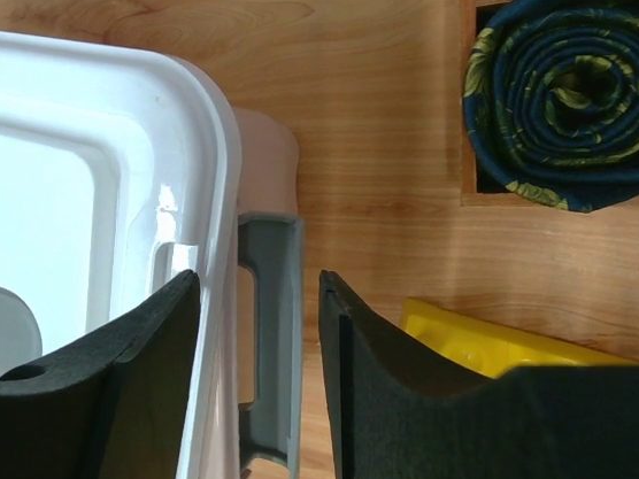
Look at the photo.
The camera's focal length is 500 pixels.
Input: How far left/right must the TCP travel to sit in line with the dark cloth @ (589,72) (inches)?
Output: 5.4 in right
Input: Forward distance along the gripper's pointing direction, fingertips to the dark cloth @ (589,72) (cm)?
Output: approximately 9.8 cm
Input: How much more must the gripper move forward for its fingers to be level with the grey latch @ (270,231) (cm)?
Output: approximately 3.3 cm
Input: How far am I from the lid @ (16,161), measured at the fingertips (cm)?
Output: approximately 9.6 cm
